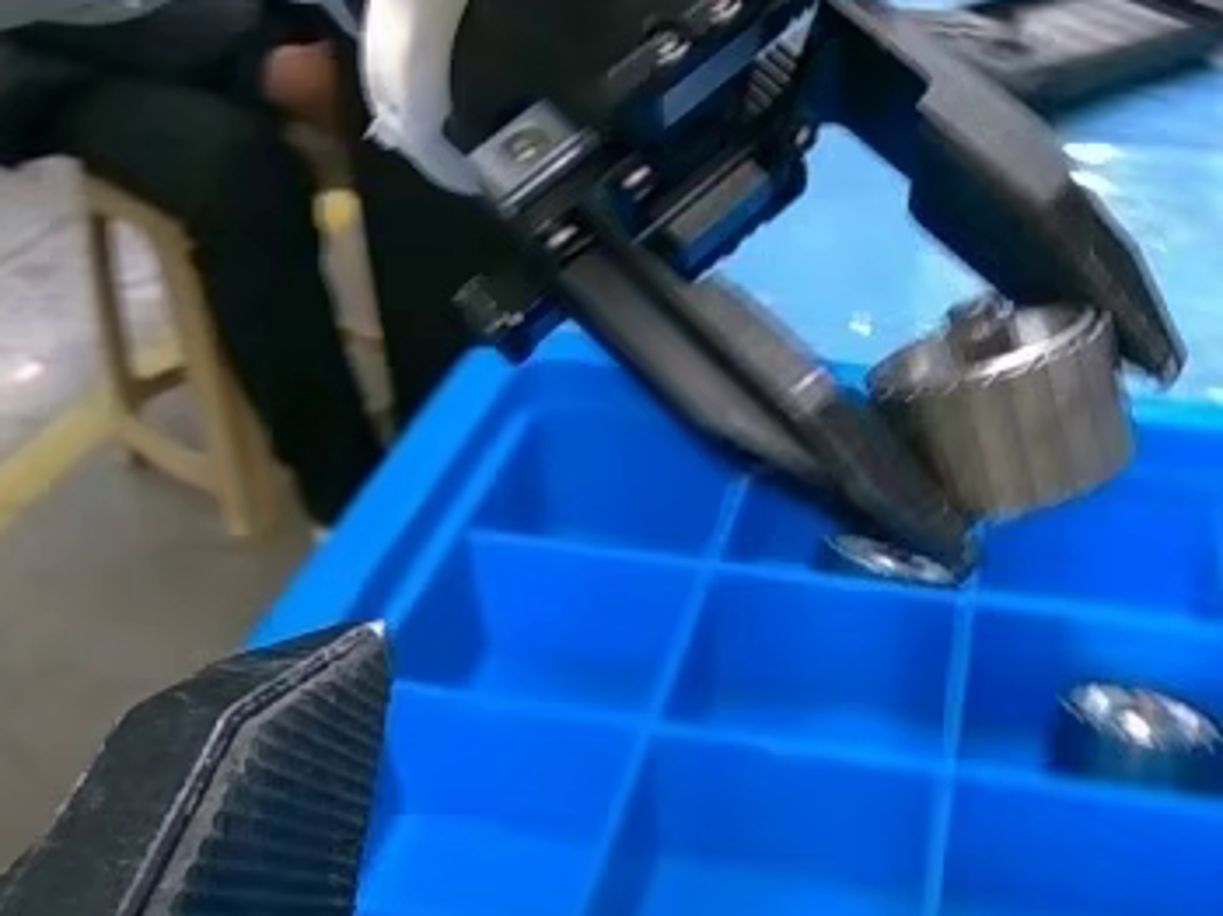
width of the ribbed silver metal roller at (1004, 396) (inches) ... 1.2
